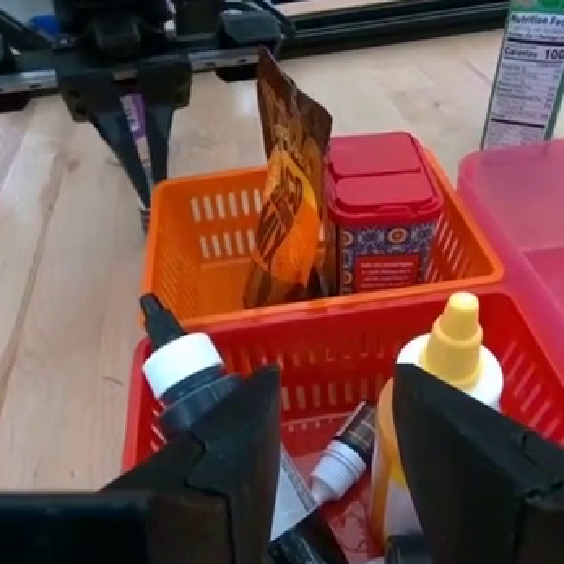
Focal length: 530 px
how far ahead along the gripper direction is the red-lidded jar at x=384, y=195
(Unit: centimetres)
11.9 centimetres

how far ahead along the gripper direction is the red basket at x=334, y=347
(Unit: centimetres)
9.6 centimetres

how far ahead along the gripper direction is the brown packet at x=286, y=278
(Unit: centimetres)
13.3 centimetres

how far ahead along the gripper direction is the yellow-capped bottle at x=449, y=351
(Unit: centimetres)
1.3 centimetres

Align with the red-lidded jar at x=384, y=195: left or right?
right

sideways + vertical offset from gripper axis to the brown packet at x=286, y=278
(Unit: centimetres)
left: 1.0 centimetres, then down: 2.1 centimetres

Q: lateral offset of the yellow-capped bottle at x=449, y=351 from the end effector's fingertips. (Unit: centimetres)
right: 2.7 centimetres

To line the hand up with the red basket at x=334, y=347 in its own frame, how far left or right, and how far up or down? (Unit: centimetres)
right: 0.9 centimetres, then down: 3.8 centimetres

